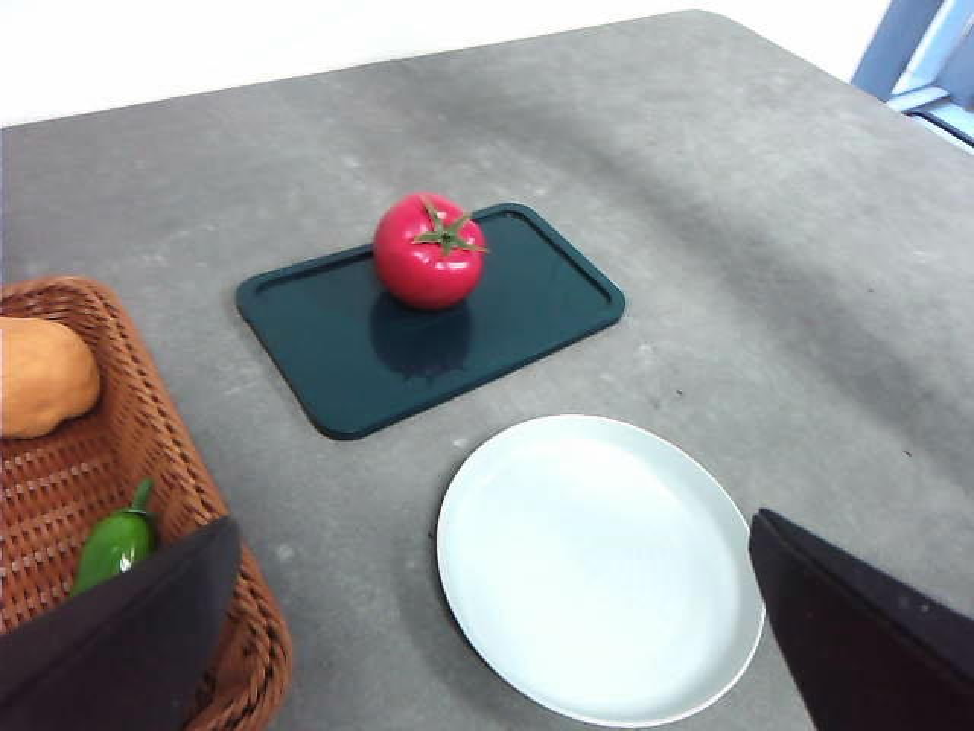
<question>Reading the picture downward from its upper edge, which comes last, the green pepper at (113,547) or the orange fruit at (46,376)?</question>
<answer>the green pepper</answer>
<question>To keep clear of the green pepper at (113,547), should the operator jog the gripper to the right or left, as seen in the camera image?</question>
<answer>right</answer>
